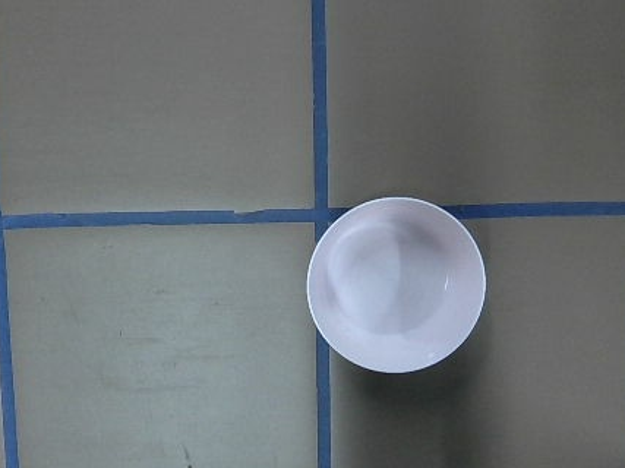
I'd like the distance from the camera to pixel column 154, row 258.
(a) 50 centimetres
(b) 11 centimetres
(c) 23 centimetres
a
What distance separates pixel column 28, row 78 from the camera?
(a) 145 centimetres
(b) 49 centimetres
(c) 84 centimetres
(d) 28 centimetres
b
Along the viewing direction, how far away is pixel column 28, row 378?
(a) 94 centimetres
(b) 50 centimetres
b
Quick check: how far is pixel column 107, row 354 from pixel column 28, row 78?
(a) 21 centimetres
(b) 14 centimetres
a
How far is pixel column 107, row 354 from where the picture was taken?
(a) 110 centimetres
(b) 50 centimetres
b
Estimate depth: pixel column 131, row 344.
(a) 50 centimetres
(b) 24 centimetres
a
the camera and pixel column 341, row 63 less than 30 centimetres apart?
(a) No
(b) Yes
a
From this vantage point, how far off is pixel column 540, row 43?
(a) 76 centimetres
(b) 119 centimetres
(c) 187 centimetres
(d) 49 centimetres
d
